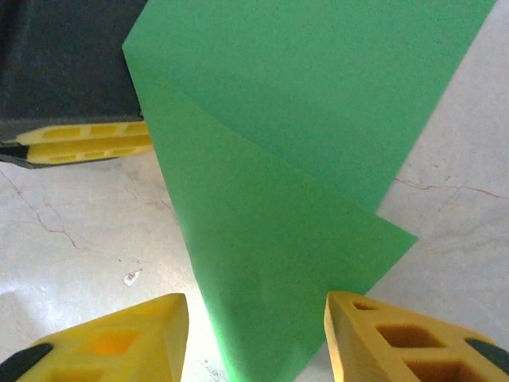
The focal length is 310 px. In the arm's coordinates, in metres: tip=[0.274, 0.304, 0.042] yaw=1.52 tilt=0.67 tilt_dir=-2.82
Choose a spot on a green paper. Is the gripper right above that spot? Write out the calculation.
Green paper: at (332, 83)
Where the gripper would land: (274, 295)
Gap right in the picture ~ 0.025 m
Gap up in the picture ~ 0.079 m
Picture right, in the arm's axes = (cos(yaw), sin(yaw)) = (cos(1.52), sin(1.52)) = (0.051, 0.999)
Picture up, in the arm's axes = (-sin(yaw), cos(yaw)) = (-0.999, 0.051)
Move = gap right * picture right + gap up * picture up = 0.025 * (0.051, 0.999) + 0.079 * (-0.999, 0.051) = (-0.078, 0.029) m
Target = tip + move = (0.274, 0.304) + (-0.078, 0.029) = (0.196, 0.333) m
Distance to move = sqrt((-0.078)**2 + 0.029**2) = 0.083 m
Lined up (within 0.02 m)? 0.083 >= 0.02, so no
